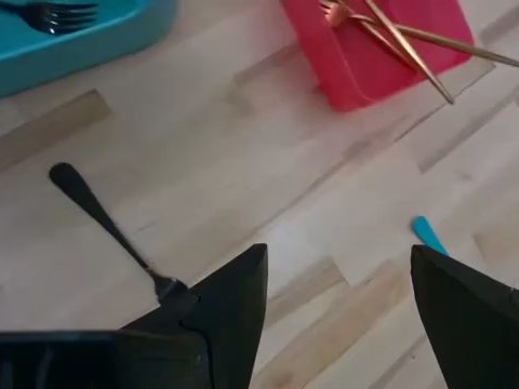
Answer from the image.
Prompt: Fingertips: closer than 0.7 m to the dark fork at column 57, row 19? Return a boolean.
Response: true

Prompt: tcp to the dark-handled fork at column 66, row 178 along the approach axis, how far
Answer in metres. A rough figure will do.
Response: 0.15 m

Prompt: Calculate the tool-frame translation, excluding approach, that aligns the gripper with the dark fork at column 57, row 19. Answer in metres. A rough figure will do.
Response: left 0.20 m; up 0.09 m

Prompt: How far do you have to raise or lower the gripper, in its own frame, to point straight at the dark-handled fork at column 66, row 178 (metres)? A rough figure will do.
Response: down 0.02 m

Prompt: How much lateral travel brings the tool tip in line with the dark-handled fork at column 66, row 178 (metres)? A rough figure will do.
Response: left 0.19 m

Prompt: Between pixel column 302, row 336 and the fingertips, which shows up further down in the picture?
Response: pixel column 302, row 336

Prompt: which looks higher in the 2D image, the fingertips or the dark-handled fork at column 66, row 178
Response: the dark-handled fork at column 66, row 178

